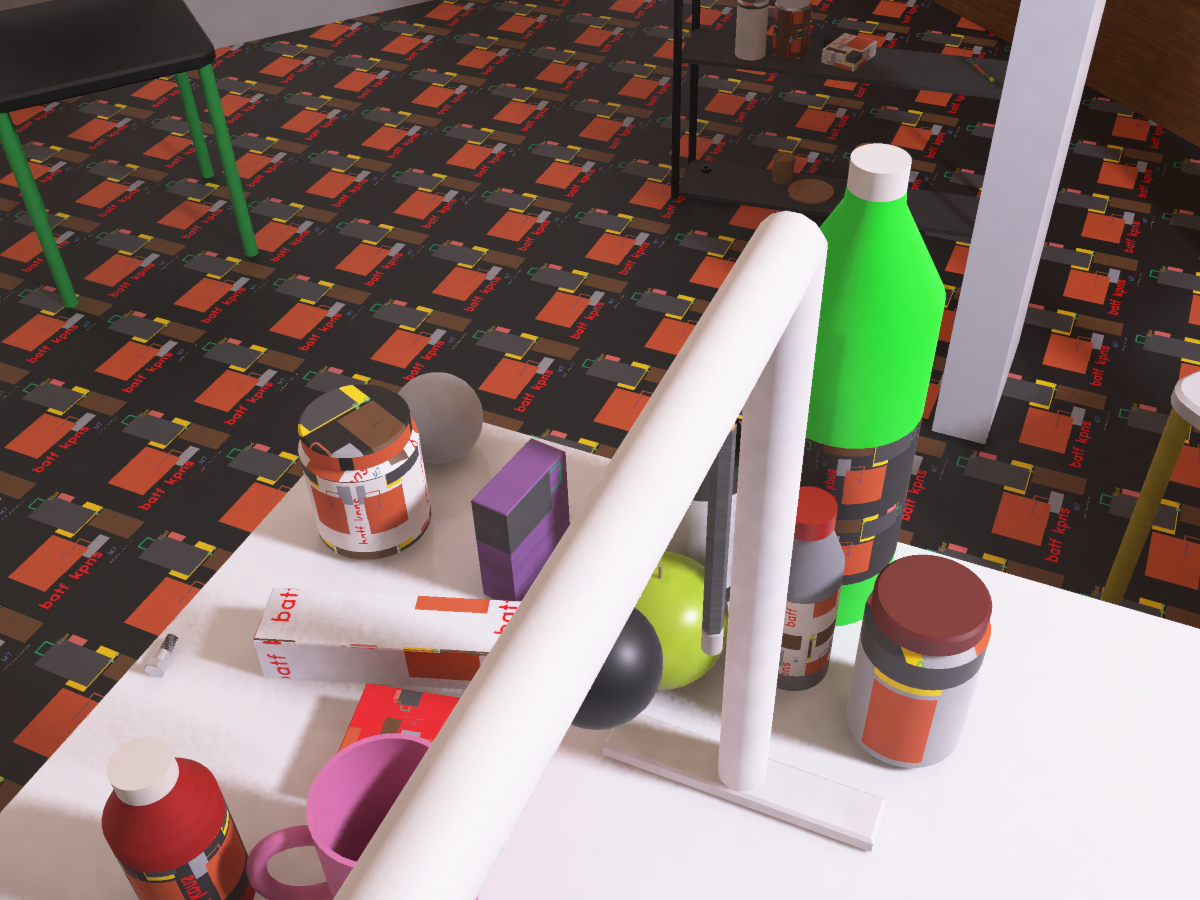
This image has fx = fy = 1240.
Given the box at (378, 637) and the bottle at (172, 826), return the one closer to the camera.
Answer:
The bottle, it seems.
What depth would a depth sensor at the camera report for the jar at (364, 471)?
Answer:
Its depth is about 0.791 m.
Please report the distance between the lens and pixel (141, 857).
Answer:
Estimated at 0.590 m.
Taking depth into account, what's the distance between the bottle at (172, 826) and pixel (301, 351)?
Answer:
It comes to 1.898 m.
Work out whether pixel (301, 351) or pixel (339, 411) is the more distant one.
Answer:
The farther one is pixel (301, 351).
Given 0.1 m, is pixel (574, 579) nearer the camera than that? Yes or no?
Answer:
no
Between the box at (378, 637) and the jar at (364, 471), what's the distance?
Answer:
Best guess: 0.109 m.
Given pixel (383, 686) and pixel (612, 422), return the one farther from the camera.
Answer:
It's pixel (612, 422).
